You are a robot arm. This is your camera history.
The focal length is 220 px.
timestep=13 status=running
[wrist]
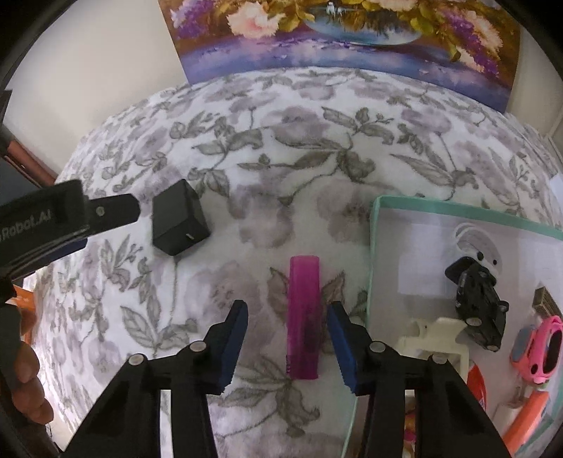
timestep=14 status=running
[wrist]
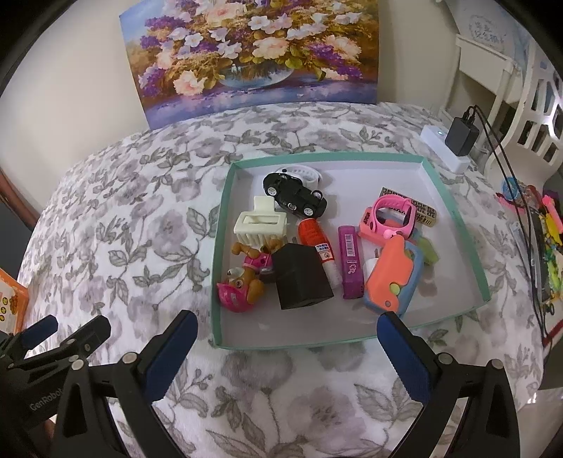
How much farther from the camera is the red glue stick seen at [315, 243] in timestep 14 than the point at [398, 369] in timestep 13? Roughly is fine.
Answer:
0.15 m.
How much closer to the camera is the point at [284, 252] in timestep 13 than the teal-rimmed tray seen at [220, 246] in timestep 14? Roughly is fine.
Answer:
0.07 m.
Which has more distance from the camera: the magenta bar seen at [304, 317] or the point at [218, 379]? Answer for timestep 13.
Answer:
The magenta bar seen at [304, 317].
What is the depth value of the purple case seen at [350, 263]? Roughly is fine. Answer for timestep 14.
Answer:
~0.21 m.
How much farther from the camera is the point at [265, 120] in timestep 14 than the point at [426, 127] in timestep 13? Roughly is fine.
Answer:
0.20 m.
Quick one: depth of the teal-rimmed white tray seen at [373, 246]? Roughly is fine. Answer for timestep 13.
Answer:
~0.11 m.
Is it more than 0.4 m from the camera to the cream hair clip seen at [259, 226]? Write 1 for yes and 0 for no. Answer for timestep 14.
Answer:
0
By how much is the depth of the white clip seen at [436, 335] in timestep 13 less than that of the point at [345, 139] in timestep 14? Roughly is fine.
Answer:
0.24 m.
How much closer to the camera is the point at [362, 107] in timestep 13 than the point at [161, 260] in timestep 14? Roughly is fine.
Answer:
0.05 m.
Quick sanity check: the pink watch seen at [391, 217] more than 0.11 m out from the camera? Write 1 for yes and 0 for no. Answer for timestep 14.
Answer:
1
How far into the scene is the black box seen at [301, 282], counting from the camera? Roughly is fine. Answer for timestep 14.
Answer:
~0.17 m.
